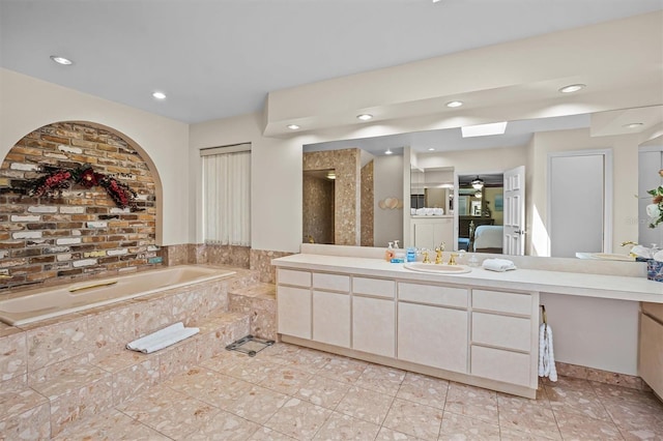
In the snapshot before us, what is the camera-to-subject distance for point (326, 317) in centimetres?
289

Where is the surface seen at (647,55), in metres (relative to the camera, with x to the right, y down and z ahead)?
(1.94, -1.01, 1.91)

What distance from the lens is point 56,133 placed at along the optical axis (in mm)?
3135

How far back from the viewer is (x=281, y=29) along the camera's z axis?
6.88 ft

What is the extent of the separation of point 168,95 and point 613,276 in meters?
4.34

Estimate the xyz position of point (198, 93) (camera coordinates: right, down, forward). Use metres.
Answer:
(-1.39, -1.32, 3.25)

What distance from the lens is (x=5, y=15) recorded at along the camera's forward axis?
6.50 feet

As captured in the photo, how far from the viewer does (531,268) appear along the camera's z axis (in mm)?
2607

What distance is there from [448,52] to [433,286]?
1.78 metres

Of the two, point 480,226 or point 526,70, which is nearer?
point 526,70

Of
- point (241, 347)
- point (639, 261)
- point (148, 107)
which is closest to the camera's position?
point (639, 261)

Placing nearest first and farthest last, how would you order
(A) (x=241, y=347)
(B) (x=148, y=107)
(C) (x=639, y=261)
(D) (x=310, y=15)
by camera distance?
(D) (x=310, y=15), (C) (x=639, y=261), (A) (x=241, y=347), (B) (x=148, y=107)

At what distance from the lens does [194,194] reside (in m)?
4.43

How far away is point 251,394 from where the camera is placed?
2.28 metres

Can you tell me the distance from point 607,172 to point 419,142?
1459 mm

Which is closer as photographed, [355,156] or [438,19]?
[438,19]

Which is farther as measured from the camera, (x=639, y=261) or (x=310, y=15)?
(x=639, y=261)

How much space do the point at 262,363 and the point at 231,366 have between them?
10.3 inches

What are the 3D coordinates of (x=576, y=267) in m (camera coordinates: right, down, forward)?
(1.95, 0.38, 2.48)

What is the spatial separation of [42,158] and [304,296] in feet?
9.42

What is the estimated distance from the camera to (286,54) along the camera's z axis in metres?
2.41

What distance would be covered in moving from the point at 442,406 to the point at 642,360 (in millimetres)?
1533

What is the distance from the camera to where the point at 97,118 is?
336cm
